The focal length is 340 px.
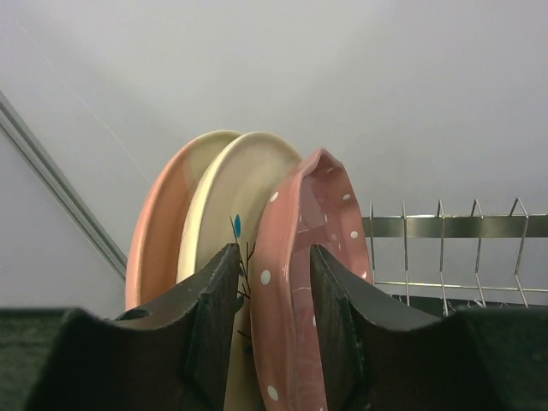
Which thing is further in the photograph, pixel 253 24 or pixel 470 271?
pixel 470 271

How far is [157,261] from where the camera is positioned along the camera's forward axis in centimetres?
15.1

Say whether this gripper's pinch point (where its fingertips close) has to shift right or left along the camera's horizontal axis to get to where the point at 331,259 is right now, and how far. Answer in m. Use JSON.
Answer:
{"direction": "right", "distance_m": 0.022}

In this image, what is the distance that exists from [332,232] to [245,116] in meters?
0.28

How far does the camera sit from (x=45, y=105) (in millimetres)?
568

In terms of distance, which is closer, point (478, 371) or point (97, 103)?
point (478, 371)

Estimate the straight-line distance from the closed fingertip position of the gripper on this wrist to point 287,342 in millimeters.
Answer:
38

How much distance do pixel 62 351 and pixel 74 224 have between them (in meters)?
0.82

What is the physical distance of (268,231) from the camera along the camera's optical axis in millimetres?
161

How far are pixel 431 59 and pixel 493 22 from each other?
0.204ft

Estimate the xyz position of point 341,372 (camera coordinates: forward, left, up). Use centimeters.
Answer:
(7.7, -1.5, -3.8)

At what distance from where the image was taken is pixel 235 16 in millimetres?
396

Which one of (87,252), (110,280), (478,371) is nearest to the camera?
(478,371)

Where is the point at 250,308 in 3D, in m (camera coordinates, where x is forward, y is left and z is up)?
(0.157, 0.013, -0.047)

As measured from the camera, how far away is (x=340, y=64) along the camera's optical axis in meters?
0.40

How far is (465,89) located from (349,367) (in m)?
0.41

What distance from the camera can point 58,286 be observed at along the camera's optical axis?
0.70 meters

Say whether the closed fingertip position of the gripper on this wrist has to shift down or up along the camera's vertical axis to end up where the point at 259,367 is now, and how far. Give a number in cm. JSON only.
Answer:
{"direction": "down", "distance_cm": 5.0}

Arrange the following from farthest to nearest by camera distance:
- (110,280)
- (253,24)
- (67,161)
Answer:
(110,280) > (67,161) > (253,24)

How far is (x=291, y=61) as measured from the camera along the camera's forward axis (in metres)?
0.41

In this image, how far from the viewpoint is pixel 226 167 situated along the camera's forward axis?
17.8 cm

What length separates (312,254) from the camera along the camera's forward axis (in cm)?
13.7

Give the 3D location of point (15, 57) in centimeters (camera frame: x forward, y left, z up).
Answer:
(51.7, 40.8, 23.6)

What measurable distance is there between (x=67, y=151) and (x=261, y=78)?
0.43 meters

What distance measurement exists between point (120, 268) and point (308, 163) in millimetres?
797

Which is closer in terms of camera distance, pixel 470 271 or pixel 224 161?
pixel 224 161

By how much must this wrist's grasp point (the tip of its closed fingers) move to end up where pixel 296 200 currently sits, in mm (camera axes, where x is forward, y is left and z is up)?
(9, -11, 23)
